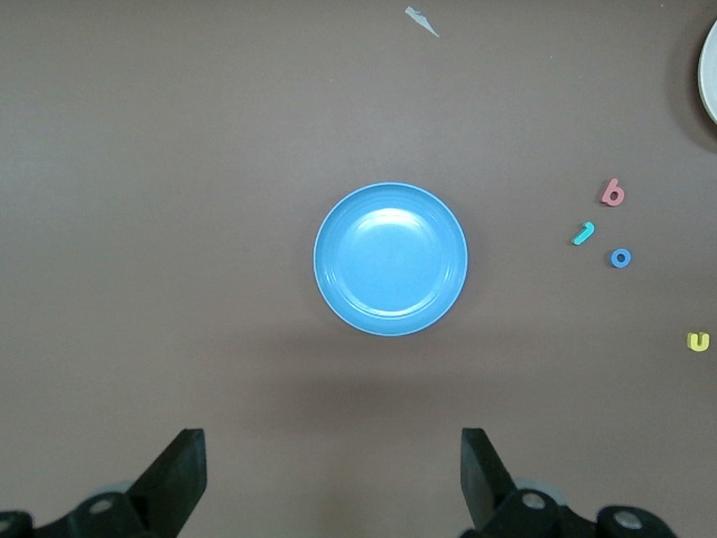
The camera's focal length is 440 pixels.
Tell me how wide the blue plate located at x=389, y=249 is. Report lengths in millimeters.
Around 196 mm, I'd say.
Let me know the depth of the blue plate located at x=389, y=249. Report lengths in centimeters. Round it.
About 57 cm.
